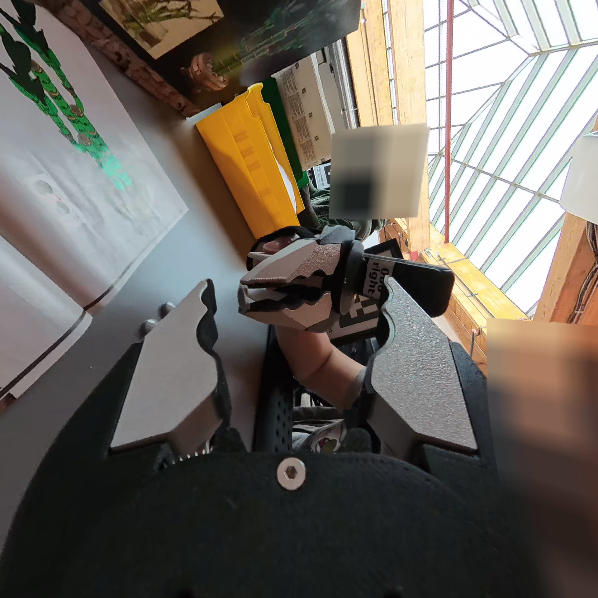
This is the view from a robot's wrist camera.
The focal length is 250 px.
Are the camera and the spot at pixel column 158, row 51 separated by more than 6 inches?
Options: No | Yes
Answer: Yes
Report the point-to-point distance between the spot at pixel column 400, row 263 and the spot at pixel column 567, row 229.
Options: 129.2 inches | 78.4 inches
Answer: 129.2 inches
Need depth of the spot at pixel column 567, row 229 from the camera.
Options: 59.8 inches | 143.3 inches | 92.6 inches | 221.9 inches
Answer: 92.6 inches
camera to the spot at pixel column 415, row 452 distance pls
Options: 5.2 inches | 2.4 inches | 1.1 inches | 11.2 inches
Answer: 2.4 inches
Give me the range from the camera to the spot at pixel column 400, row 263.
Options: 30.8 inches | 9.1 inches | 16.8 inches | 56.6 inches
Answer: 9.1 inches
